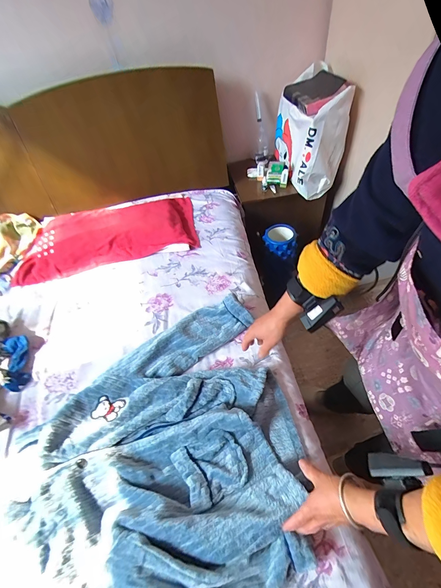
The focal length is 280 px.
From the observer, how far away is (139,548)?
1.544 feet

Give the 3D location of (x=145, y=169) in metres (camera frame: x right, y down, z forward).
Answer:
(-0.347, -0.575, 1.298)

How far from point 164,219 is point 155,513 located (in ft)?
2.81

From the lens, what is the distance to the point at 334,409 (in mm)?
992

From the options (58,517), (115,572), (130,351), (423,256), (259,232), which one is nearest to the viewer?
(423,256)

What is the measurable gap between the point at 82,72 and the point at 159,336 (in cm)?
104.9

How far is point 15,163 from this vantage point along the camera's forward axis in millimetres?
912

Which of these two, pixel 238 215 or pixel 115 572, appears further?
pixel 238 215

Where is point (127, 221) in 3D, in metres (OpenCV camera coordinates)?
(-0.343, -0.269, 1.040)

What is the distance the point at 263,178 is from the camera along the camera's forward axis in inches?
47.04

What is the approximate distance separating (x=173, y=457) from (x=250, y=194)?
991 mm

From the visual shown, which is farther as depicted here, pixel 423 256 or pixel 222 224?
pixel 222 224

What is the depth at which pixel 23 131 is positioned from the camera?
79.8cm

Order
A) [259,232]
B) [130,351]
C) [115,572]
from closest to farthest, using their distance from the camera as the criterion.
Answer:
[115,572]
[130,351]
[259,232]

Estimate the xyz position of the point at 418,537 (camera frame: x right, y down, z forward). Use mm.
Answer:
(220, 270, 313)

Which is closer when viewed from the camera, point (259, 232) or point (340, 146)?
point (340, 146)

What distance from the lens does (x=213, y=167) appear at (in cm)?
159.3

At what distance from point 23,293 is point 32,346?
0.23 meters

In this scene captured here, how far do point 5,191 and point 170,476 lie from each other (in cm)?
108.8

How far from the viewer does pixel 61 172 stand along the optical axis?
3.368ft

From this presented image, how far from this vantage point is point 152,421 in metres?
0.62

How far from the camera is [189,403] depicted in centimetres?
62.8

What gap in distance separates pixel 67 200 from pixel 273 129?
95.5 cm
